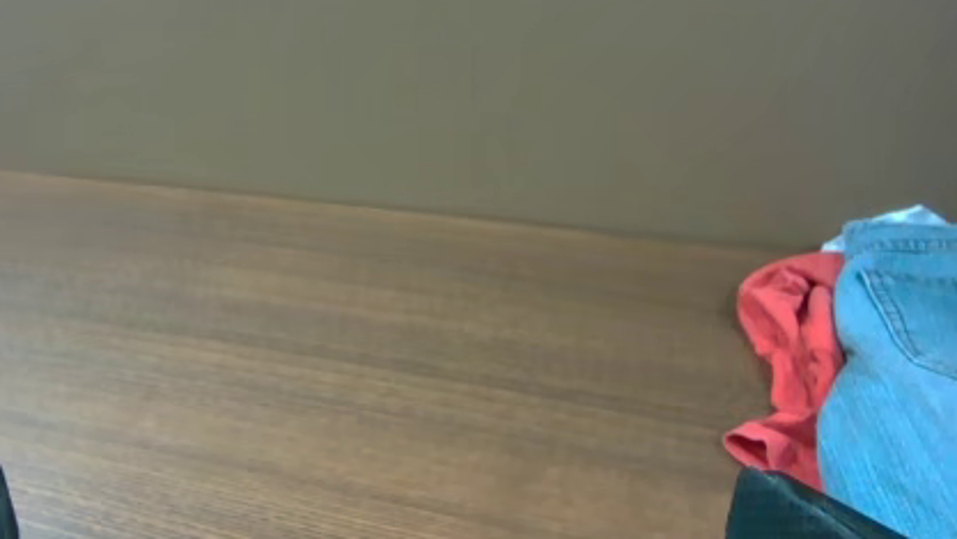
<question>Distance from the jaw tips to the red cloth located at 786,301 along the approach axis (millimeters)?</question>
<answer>Something like 336 mm.</answer>
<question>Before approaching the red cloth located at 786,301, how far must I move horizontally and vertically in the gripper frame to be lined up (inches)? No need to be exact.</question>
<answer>You'd move 10 in to the right and 6 in down.</answer>
